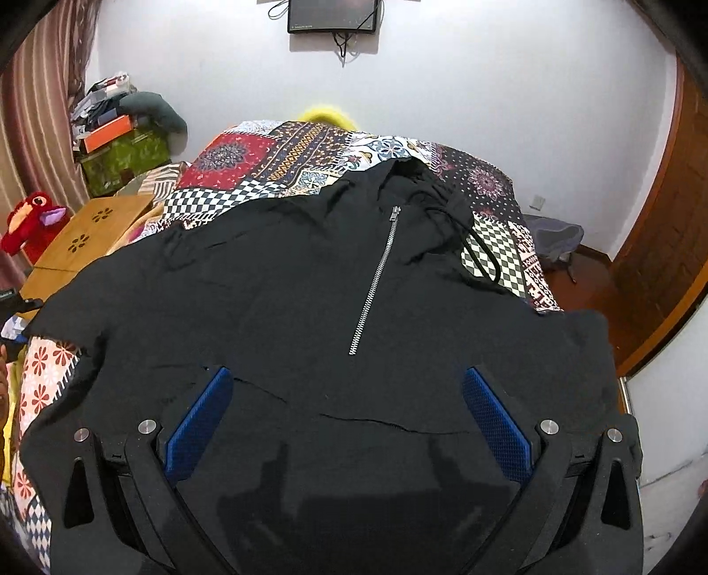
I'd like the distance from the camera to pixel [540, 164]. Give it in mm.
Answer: The depth is 1066 millimetres.
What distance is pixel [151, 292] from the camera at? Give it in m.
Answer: That's 0.245 metres.
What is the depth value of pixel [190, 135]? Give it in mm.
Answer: It's about 1237 millimetres away.
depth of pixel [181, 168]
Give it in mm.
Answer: That's 790 millimetres.
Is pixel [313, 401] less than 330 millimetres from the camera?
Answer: Yes.
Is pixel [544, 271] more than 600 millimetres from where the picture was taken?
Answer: Yes.
